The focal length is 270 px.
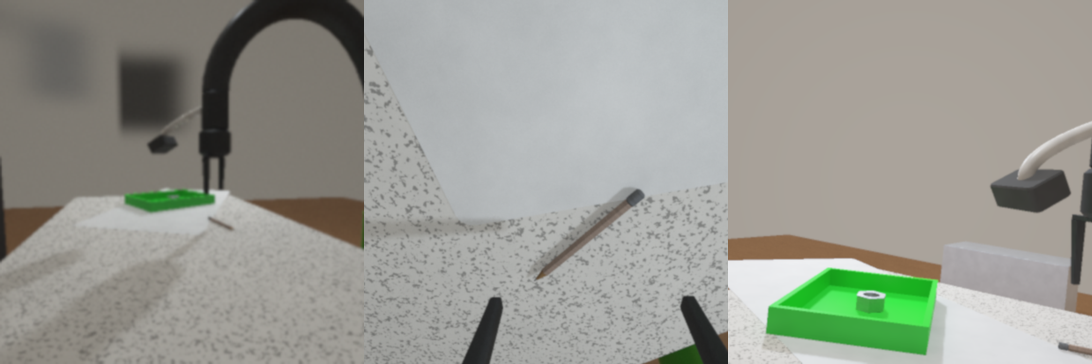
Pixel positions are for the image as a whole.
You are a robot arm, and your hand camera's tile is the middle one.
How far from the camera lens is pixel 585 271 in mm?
203

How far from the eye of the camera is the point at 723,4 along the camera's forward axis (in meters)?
0.120

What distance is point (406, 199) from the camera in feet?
0.609

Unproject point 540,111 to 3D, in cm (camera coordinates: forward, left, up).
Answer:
(15.1, 0.2, 3.8)

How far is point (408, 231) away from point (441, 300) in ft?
0.237

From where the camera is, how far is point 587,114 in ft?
0.489

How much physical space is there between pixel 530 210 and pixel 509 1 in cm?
11.4

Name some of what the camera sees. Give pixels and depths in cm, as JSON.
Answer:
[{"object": "pencil", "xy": [592, 232], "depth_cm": 17.7}]

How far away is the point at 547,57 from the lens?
13.8cm

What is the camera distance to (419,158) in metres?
0.171

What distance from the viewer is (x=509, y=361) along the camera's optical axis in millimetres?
265

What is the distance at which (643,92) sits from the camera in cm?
14.1

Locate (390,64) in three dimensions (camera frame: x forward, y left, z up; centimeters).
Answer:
(14.7, 7.8, 5.9)
